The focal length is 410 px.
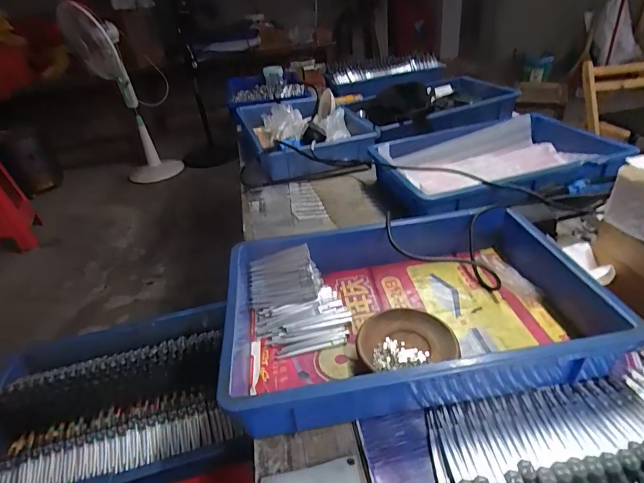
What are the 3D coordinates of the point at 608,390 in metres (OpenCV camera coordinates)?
(0.303, 0.158, 0.428)

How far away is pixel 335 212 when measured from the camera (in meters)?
0.823

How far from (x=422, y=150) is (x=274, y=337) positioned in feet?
1.892

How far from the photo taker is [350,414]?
416mm

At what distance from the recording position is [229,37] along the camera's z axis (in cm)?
205.4

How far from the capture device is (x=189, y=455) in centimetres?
52.2

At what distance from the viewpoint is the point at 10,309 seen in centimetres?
176.9

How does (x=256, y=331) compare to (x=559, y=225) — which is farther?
(x=559, y=225)

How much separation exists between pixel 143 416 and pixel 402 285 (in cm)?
43.5

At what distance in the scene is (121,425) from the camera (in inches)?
23.82

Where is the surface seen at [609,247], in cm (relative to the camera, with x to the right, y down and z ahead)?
(37.0, 0.8, 52.0)

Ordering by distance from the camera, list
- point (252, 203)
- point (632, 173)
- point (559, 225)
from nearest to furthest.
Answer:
1. point (632, 173)
2. point (559, 225)
3. point (252, 203)

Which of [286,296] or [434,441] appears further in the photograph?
[286,296]

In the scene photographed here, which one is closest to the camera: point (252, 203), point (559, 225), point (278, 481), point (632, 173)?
point (278, 481)

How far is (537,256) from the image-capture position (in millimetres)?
565

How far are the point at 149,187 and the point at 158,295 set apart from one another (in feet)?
2.589

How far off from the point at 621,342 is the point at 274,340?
379 millimetres

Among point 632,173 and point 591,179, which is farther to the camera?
point 591,179

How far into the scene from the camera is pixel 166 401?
637 mm

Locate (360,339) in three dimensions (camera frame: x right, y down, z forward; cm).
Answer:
(4.6, 11.7, 48.5)

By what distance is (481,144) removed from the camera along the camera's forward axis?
0.916 meters

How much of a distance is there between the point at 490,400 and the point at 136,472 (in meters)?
0.431

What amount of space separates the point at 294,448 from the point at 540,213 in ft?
1.667
